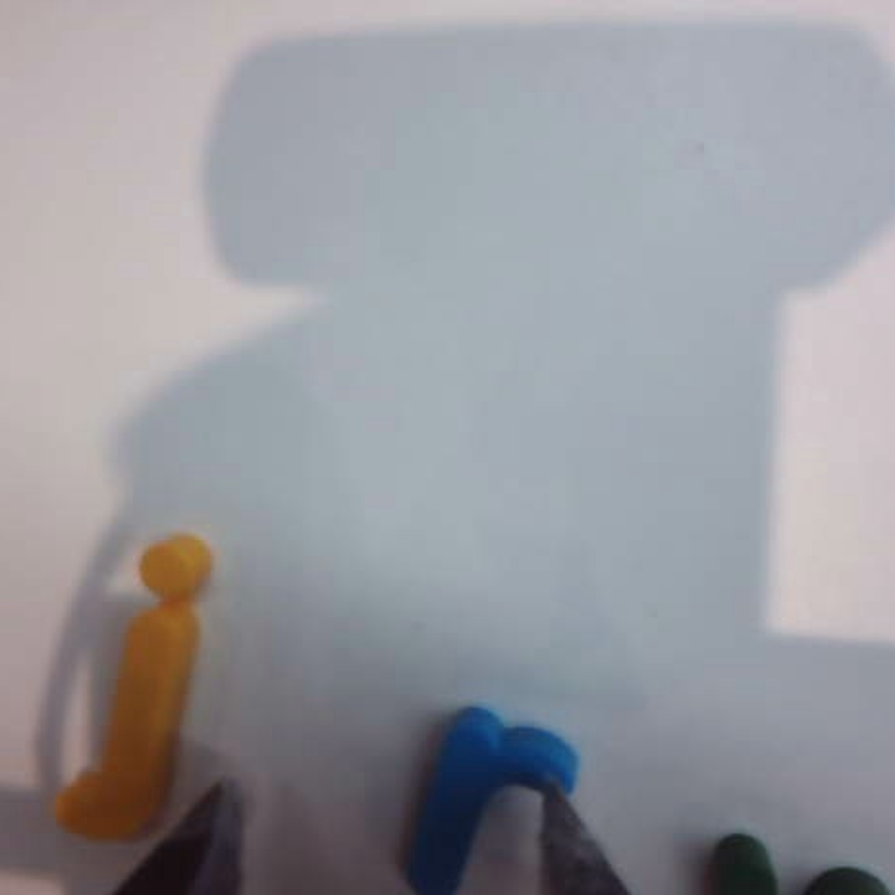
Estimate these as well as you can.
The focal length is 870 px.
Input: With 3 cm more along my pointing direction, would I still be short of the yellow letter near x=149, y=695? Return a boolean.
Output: false
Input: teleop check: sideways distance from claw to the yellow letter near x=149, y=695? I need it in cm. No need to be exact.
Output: 3 cm to the left
